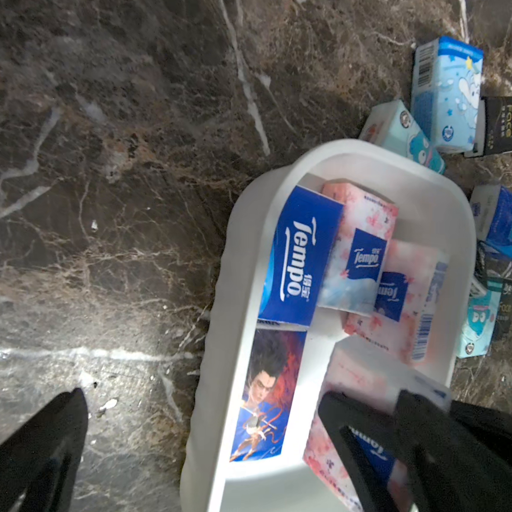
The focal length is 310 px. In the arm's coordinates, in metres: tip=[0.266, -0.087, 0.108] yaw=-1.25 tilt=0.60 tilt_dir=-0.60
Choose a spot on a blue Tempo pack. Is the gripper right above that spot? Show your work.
Blue Tempo pack: at (308, 223)
Spot straight below the gripper: (170, 311)
Offset right in the picture ≈ 0.065 m
Offset up in the picture ≈ 0.048 m
Picture right, in the arm's axes = (cos(yaw), sin(yaw)) = (cos(-1.25), sin(-1.25)) = (0.315, -0.949)
Picture up, in the arm's axes = (-sin(yaw), cos(yaw)) = (0.949, 0.315)
Move = offset right * picture right + offset up * picture up = 0.065 * (0.315, -0.949) + 0.048 * (0.949, 0.315) = (0.066, -0.047) m
New position = tip + move = (0.266, -0.087) + (0.066, -0.047) = (0.332, -0.134) m
Length of the move = sqrt(0.066^2 + (-0.047)^2) = 0.081 m
Lined up (within 0.02 m)? 0.081 >= 0.02, so no
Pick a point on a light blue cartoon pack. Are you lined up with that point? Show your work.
Light blue cartoon pack: at (447, 72)
Spot straight below the gripper: (170, 311)
Offset right in the picture ≈ 0.198 m
Offset up in the picture ≈ 0.146 m
Picture right, in the arm's axes = (cos(yaw), sin(yaw)) = (cos(-1.25), sin(-1.25)) = (0.315, -0.949)
Picture up, in the arm's axes = (-sin(yaw), cos(yaw)) = (0.949, 0.315)
Move = offset right * picture right + offset up * picture up = 0.198 * (0.315, -0.949) + 0.146 * (0.949, 0.315) = (0.201, -0.142) m
New position = tip + move = (0.266, -0.087) + (0.201, -0.142) = (0.467, -0.229) m
Length of the move = sqrt(0.201^2 + (-0.142)^2) = 0.246 m
Lined up (within 0.02 m)? 0.246 >= 0.02, so no
